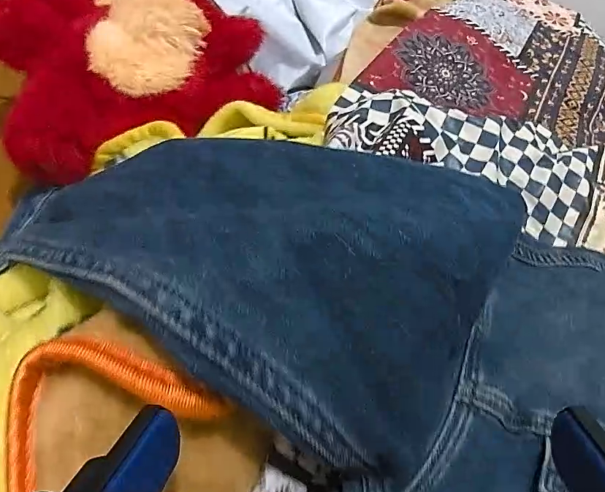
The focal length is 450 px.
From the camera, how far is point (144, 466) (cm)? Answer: 9.1 centimetres
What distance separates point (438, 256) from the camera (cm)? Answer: 18.6 centimetres
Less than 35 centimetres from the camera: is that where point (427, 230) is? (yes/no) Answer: Yes
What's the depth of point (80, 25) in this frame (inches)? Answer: 12.8 inches
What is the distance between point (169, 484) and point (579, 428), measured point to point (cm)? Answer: 13.3 centimetres
